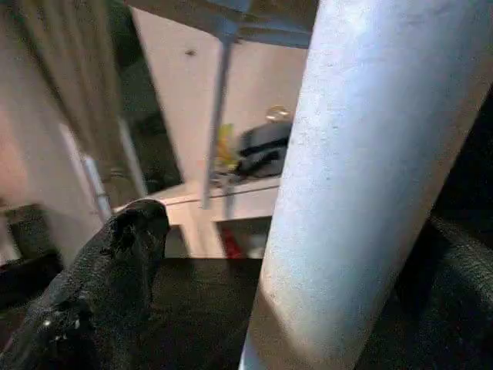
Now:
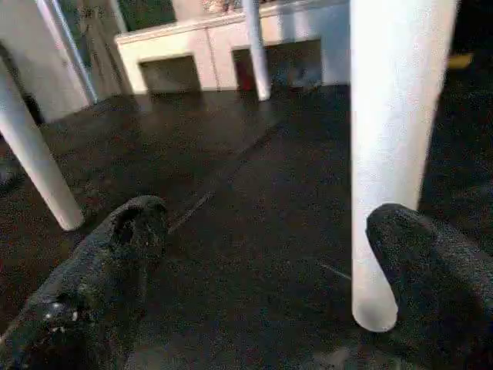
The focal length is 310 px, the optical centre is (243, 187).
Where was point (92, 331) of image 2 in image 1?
on the gripper
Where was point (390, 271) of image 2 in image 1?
on the gripper
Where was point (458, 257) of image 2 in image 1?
on the gripper
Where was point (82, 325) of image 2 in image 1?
on the gripper
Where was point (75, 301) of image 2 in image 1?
on the gripper
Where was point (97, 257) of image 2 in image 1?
on the gripper
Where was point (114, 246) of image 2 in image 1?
on the gripper
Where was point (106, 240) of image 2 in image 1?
on the gripper
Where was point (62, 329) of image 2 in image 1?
on the gripper
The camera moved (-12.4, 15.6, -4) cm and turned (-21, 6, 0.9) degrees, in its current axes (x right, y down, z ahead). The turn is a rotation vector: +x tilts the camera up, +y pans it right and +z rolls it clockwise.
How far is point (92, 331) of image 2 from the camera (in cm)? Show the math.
Match in image 1: it moves with the camera, so can't triangulate
Depth by eye: about 6.0 cm
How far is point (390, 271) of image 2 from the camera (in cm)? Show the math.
Match in image 1: it moves with the camera, so can't triangulate
Depth by eye: about 8.2 cm
